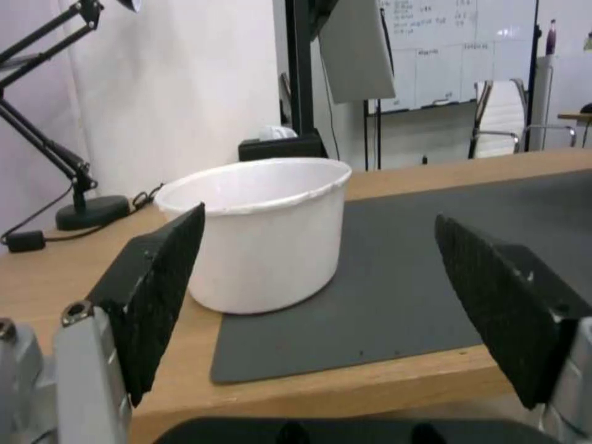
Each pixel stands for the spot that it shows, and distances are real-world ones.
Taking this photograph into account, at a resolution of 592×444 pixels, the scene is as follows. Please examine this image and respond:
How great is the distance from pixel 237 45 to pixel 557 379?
0.84m

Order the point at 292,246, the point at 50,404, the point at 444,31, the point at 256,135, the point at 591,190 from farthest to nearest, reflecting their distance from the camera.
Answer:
the point at 444,31 → the point at 256,135 → the point at 591,190 → the point at 292,246 → the point at 50,404

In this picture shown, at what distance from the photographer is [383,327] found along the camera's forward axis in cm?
26.8

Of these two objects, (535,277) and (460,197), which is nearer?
(535,277)

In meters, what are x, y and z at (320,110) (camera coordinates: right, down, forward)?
(0.253, -0.831, 2.978)

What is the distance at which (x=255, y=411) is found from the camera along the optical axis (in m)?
0.22

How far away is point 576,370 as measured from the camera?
0.07 meters

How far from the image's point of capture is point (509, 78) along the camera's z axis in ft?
9.59

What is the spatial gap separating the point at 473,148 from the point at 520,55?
1190 mm

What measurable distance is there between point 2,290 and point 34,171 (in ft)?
1.66

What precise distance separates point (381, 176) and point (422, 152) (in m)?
2.70

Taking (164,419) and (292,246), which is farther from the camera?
(292,246)

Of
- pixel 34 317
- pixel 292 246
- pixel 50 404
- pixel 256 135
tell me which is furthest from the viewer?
pixel 256 135

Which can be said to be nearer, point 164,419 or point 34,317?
point 164,419

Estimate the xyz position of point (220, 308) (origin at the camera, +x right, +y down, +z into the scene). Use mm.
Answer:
(-76, 66, 303)

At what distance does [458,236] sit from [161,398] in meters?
0.22

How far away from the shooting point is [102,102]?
2.621 ft

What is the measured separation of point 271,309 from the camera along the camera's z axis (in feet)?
0.98

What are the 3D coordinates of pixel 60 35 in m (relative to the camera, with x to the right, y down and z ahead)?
(-0.590, -0.350, 0.741)

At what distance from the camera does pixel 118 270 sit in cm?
8.4

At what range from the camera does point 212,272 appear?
28.6 centimetres

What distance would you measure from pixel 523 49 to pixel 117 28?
3.52m

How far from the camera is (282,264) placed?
28.5 cm
